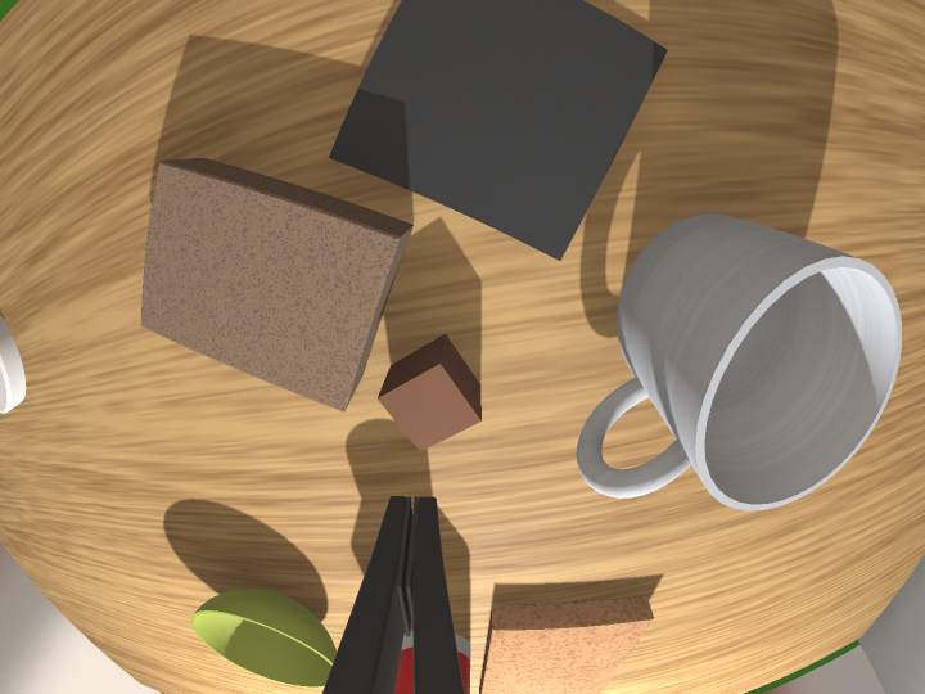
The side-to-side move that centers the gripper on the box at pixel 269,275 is 5.5 cm left.
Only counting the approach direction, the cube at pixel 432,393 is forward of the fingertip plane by 6.7 cm.
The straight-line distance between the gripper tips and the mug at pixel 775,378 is 17.1 cm.
